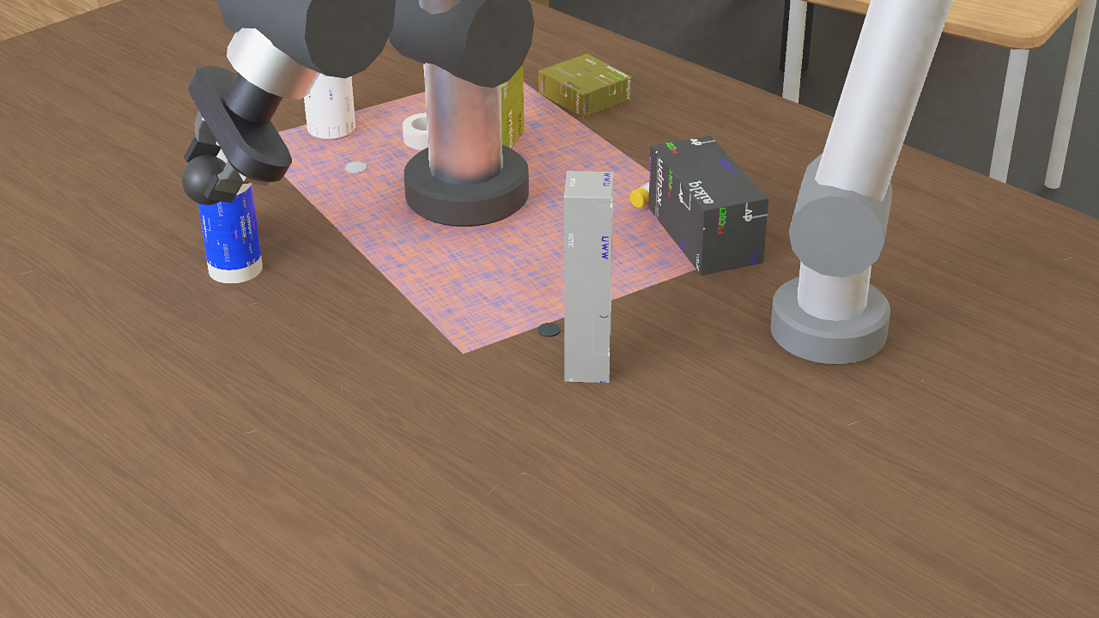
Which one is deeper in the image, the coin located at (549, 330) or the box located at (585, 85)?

The box is further.

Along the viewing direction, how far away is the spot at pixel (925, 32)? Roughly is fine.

1.2 m, roughly.

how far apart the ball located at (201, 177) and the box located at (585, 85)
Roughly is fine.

About 0.6 m apart.

